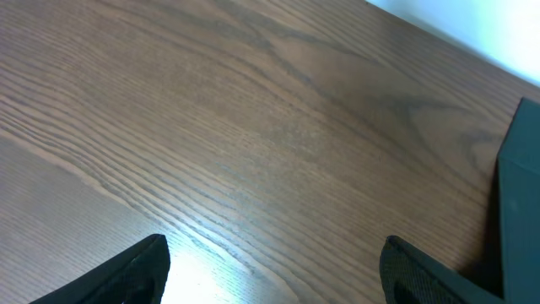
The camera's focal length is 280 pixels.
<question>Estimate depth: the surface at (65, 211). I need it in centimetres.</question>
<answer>Approximately 31.9 cm</answer>
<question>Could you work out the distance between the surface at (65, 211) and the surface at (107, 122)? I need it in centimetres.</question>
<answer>Approximately 11.5 cm</answer>
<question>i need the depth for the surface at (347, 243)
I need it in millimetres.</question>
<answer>Approximately 314 mm</answer>
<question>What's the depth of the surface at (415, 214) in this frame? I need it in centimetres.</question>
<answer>Approximately 31.7 cm</answer>
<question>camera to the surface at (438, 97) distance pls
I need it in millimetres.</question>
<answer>Approximately 329 mm</answer>
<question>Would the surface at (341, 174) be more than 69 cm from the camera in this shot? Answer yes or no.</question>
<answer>No</answer>
